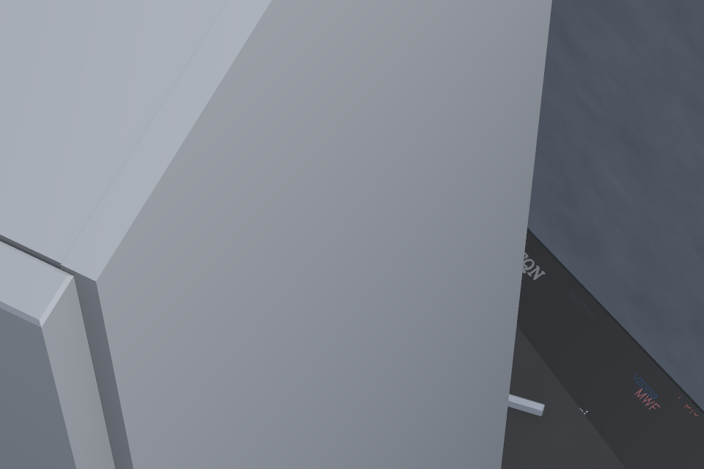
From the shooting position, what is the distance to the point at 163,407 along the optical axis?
70.4cm

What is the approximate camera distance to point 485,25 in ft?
2.839

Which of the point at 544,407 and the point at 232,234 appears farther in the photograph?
the point at 544,407

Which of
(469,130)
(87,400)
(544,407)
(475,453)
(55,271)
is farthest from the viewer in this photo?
(544,407)

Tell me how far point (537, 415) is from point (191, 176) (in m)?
0.769

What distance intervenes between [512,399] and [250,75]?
0.759m

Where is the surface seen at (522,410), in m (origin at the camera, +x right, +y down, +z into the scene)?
(0.085, 0.088, 1.392)

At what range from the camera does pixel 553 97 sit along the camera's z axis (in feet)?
6.835

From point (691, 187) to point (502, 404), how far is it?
30.20 inches

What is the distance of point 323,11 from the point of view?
2.246 feet

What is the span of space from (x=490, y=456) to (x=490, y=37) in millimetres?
424

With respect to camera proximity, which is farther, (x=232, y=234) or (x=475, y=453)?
(x=475, y=453)

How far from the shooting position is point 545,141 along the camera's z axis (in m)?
2.147

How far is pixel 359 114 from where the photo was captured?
2.505 feet

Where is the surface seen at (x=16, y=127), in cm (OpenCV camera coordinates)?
(-7.5, -2.4, 62.5)

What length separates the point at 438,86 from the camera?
0.840 m

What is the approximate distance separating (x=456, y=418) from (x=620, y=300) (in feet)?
3.605

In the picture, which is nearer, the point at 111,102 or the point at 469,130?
the point at 111,102

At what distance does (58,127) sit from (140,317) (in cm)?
5.3

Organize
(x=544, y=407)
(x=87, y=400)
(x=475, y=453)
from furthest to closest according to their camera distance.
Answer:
1. (x=544, y=407)
2. (x=475, y=453)
3. (x=87, y=400)

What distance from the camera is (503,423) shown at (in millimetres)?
1264

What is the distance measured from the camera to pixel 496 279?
1.083 meters

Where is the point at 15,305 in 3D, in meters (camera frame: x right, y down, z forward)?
(-0.073, 0.016, 0.605)
